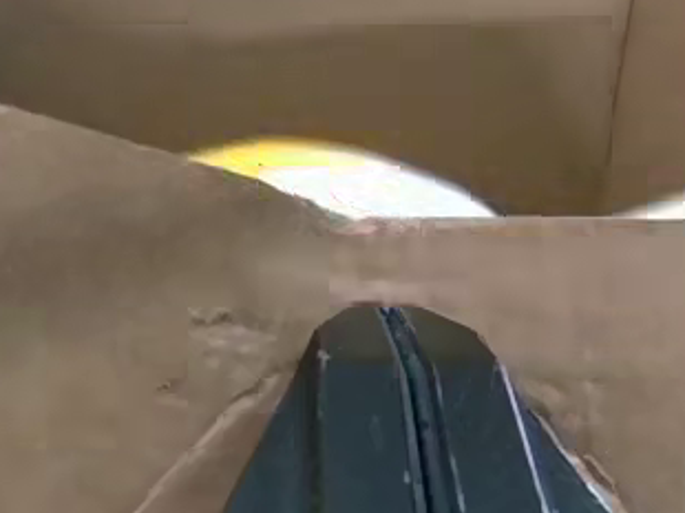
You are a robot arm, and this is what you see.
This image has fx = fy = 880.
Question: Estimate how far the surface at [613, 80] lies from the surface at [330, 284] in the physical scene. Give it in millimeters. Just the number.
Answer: 163

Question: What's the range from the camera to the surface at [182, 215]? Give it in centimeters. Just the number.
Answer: 9.8

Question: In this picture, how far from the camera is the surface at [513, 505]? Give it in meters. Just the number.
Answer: 0.065

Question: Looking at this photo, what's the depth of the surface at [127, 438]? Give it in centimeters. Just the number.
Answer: 9.3

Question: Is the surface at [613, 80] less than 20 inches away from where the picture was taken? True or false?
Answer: true

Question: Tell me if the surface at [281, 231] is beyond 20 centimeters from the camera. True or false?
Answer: false

